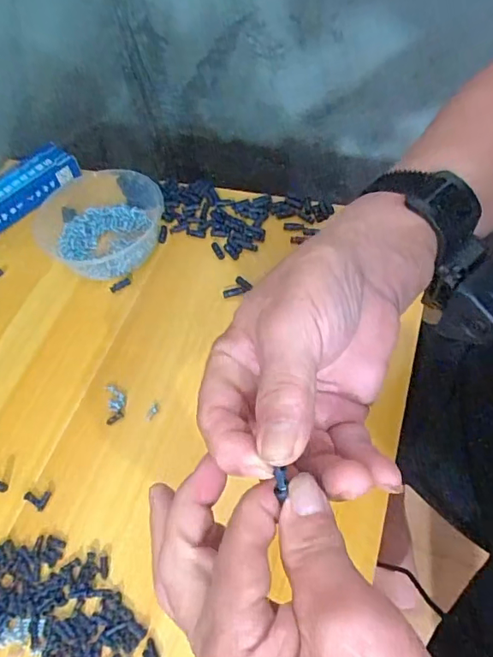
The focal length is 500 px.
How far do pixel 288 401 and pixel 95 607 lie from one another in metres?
0.291

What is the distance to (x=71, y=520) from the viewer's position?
1.387 feet

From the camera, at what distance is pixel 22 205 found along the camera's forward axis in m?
0.613

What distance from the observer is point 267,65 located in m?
0.837

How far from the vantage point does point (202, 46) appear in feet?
2.744

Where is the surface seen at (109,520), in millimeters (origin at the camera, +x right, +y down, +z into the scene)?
(-115, 160, 418)

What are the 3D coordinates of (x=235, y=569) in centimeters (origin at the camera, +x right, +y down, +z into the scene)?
(-0.4, 8.9, 18.6)

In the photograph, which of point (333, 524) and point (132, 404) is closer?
point (333, 524)

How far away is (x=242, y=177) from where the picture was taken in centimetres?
101.7

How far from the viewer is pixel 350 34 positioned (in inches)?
29.54

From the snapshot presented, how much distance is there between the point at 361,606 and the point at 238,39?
2.823ft

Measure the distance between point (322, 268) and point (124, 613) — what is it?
1.029 ft

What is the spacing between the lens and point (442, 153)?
10.81 inches

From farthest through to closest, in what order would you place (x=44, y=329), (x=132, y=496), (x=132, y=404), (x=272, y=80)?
(x=272, y=80) > (x=44, y=329) > (x=132, y=404) > (x=132, y=496)

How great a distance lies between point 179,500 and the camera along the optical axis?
0.715ft

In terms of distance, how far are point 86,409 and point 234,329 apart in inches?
11.38

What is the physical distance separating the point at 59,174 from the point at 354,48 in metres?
0.485

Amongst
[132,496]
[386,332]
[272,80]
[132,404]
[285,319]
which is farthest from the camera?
[272,80]

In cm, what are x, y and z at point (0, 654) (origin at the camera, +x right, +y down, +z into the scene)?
(-18.3, 24.3, 37.3)

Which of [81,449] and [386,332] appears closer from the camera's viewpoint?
[386,332]

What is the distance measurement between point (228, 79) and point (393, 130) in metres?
0.305

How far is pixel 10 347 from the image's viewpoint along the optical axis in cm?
52.6

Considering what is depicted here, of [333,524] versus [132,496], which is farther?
[132,496]
